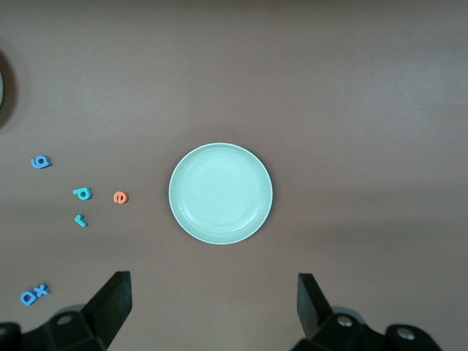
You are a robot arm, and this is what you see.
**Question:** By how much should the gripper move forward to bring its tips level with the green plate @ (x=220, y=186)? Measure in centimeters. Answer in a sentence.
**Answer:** Moving straight along its axis, the tool tip reaches the level of the green plate @ (x=220, y=186) after 39.9 cm.

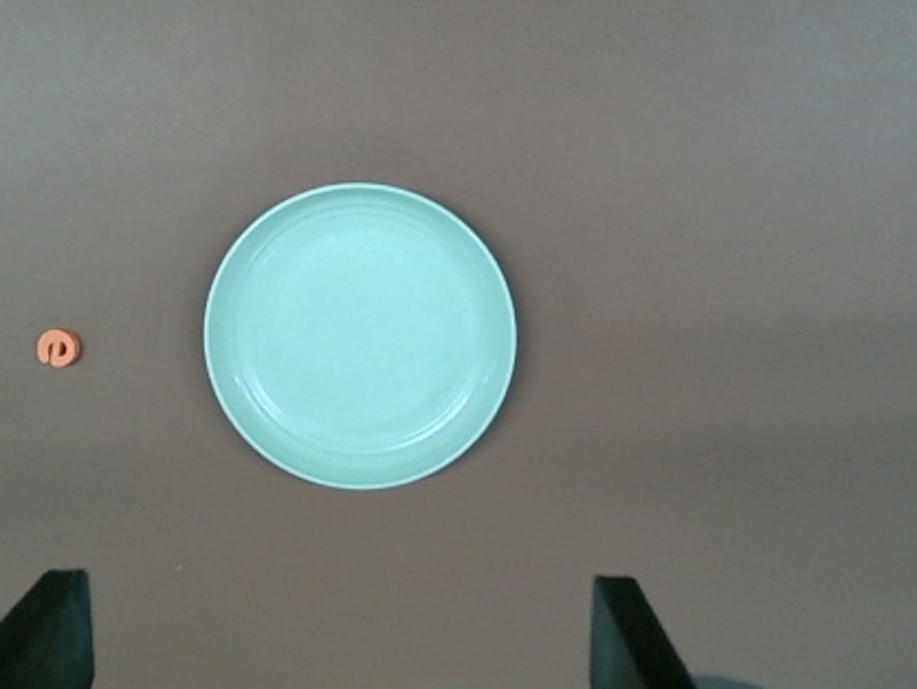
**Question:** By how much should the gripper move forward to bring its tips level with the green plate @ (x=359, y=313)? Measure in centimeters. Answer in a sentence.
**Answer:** Moving straight along its axis, the tool tip reaches the level of the green plate @ (x=359, y=313) after 39.9 cm.

